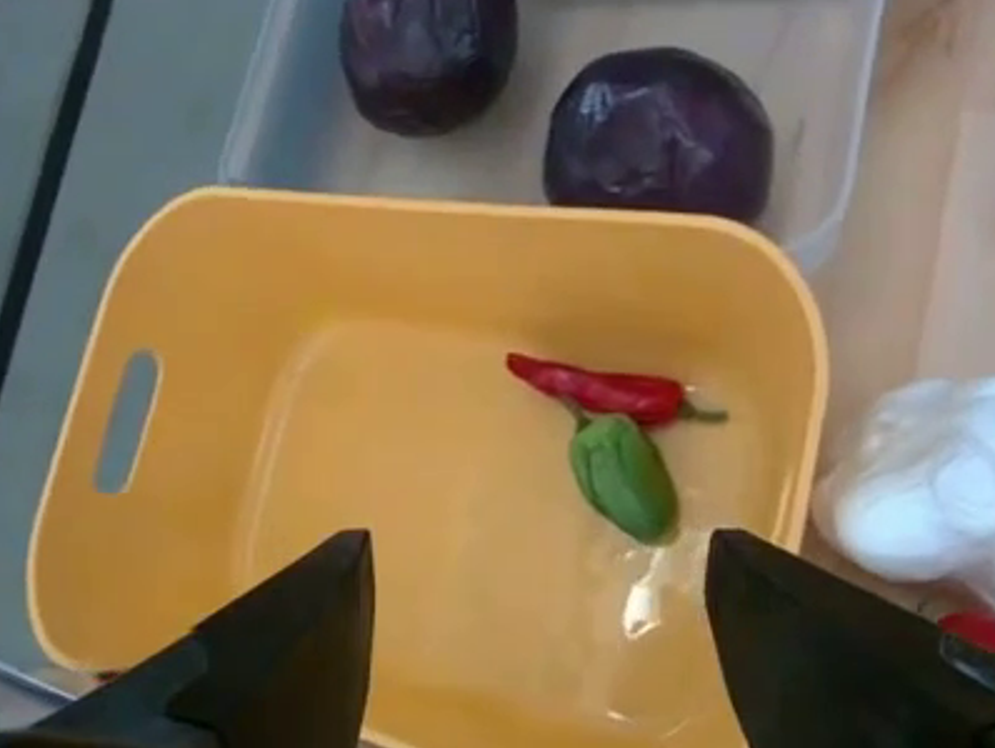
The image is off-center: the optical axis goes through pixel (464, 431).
(1) How is the red chili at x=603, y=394 positioned relative to the camera? Give its x, y, z in centimeters, where the axes are x right, y down, z forward.
Solution: (4.3, -1.1, 24.9)
(2) Relative to the camera, where is the small lumpy green plastic pepper? Axes are x right, y down, z forward; units are centimeters.
Solution: (4.5, 1.2, 23.5)
